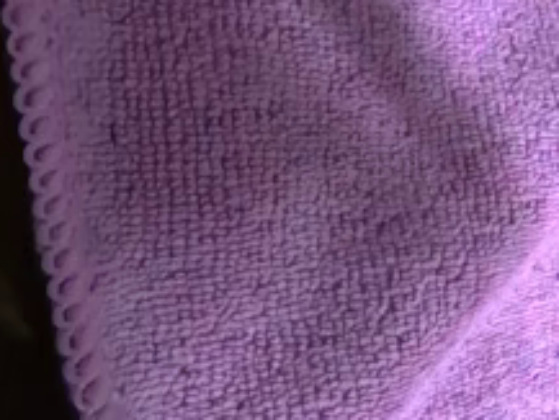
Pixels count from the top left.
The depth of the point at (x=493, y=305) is 14.2 centimetres.
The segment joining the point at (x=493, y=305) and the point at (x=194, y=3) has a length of 7.1 centimetres.
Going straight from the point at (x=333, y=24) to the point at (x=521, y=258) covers 5.3 centimetres.
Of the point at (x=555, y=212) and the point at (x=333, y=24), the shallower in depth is the point at (x=333, y=24).
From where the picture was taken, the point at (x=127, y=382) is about 10.9 centimetres away.
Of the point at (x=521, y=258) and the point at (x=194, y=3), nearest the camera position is the point at (x=194, y=3).
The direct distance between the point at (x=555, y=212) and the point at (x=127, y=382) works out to 8.0 centimetres.
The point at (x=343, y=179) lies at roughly 12.4 centimetres from the camera.
